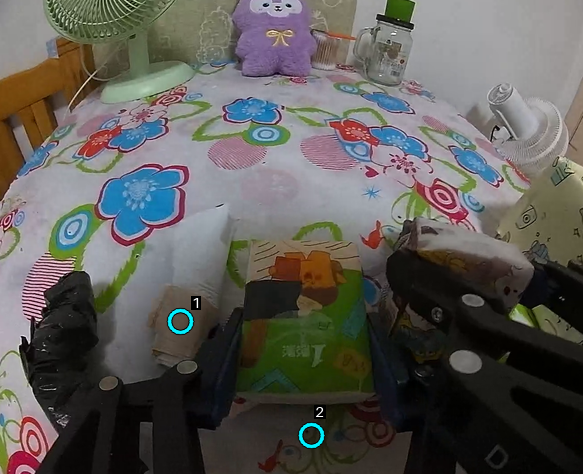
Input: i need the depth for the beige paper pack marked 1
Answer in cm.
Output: It's about 11.6 cm away.
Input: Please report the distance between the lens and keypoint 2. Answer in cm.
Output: Depth: 10.0 cm.
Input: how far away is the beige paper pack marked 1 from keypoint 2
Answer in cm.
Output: Looks like 8.0 cm.
